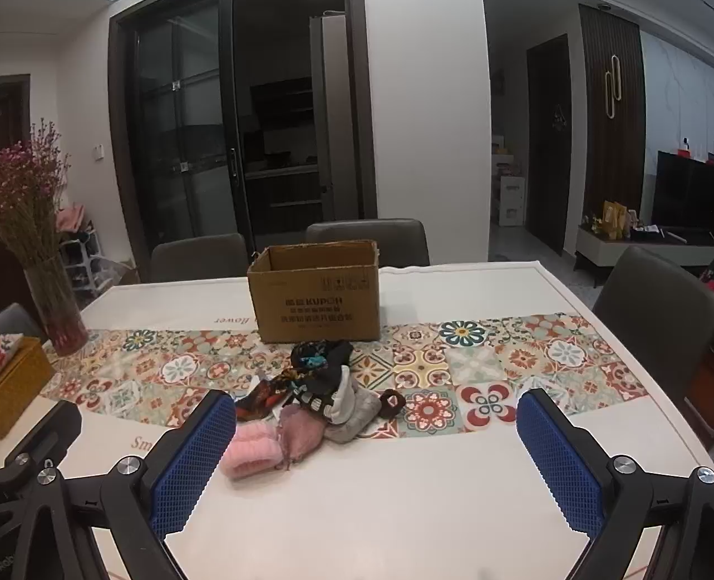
1. Need the closer of the spot at (324, 31) and the spot at (413, 245) to the camera.
spot at (413, 245)
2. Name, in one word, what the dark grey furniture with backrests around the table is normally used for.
Sitting
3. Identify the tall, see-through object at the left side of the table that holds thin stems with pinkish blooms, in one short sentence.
It is a glass vase.
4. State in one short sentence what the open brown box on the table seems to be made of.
The box seems to be made of cardboard.
5. please estimate depth for the spot at (587, 190)
Measure in m. A rough figure will do.
2.2
